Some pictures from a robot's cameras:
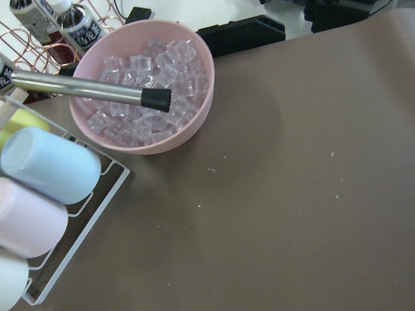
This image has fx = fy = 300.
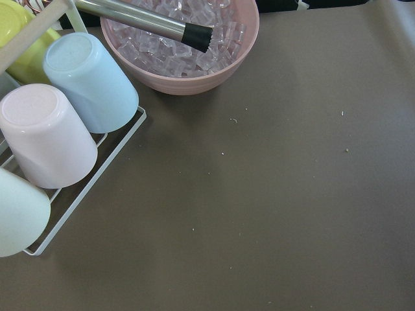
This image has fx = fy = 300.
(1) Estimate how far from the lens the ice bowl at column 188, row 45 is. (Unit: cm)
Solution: ~38.7cm
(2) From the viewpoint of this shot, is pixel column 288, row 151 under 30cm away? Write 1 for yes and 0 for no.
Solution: 0
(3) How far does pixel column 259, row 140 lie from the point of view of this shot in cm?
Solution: ~43.1cm
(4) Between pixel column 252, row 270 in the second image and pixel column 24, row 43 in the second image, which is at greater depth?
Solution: Pixel column 252, row 270 in the second image
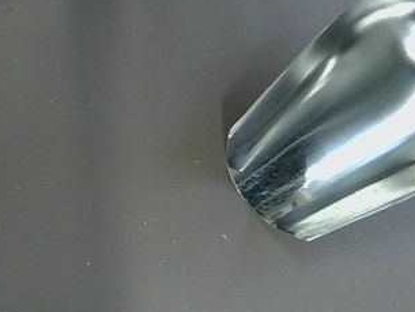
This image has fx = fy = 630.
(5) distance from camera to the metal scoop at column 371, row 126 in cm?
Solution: ~32.9cm
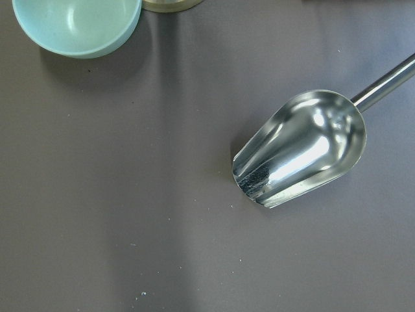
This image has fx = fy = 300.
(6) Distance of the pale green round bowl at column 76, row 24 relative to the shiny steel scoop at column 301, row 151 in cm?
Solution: ~30.4cm
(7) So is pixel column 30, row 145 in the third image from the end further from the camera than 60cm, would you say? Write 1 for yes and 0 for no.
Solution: 0
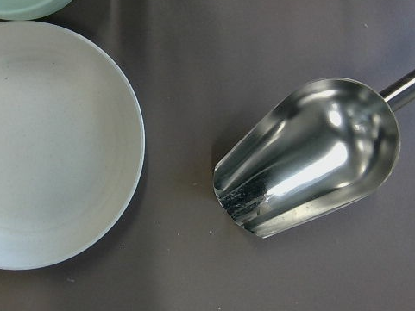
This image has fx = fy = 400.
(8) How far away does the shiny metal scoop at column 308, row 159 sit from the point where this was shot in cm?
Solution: ~32.7cm
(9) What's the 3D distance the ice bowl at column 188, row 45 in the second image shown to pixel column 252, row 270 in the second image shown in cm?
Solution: ~29.4cm
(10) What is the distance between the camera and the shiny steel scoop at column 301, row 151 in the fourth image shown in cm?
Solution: ~33.7cm
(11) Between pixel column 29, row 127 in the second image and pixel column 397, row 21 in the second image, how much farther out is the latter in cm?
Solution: ~28.2cm
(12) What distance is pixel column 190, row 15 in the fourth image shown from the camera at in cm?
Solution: ~36.5cm
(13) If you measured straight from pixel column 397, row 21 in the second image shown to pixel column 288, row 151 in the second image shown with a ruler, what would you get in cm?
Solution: ~33.5cm
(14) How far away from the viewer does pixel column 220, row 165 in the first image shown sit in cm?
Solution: ~43.3cm
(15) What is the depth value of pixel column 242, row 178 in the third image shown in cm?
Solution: ~34.5cm
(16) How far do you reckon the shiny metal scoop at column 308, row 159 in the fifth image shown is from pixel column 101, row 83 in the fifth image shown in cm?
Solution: ~18.5cm
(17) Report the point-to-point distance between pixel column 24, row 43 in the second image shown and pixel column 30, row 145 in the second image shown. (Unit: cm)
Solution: ~9.3cm
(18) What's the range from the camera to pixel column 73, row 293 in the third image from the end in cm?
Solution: ~34.3cm
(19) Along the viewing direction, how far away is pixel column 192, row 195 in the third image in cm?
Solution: ~34.6cm
